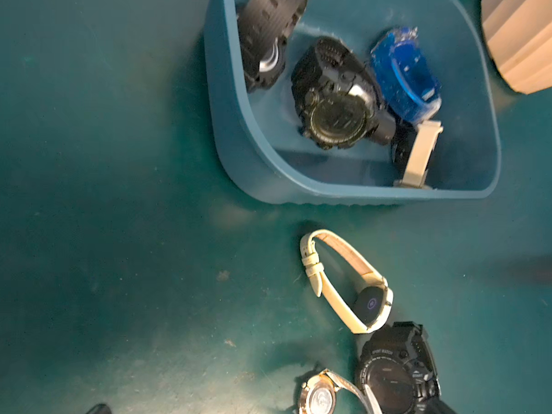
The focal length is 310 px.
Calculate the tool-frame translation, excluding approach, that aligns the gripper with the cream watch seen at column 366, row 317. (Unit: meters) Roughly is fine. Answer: 0.07 m right; 0.07 m down
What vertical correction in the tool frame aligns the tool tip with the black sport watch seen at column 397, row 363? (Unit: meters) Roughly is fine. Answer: 0.08 m down
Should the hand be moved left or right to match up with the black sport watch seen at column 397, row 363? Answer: right
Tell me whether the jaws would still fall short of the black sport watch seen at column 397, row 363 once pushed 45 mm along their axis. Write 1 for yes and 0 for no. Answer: 1
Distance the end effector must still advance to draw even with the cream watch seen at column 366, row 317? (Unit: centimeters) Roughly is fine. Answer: 11 cm
